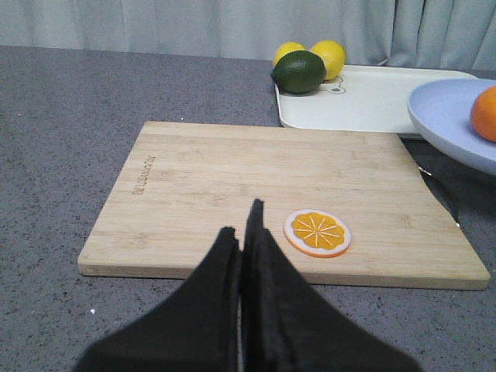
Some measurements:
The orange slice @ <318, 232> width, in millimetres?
58

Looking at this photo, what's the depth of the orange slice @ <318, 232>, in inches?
13.0

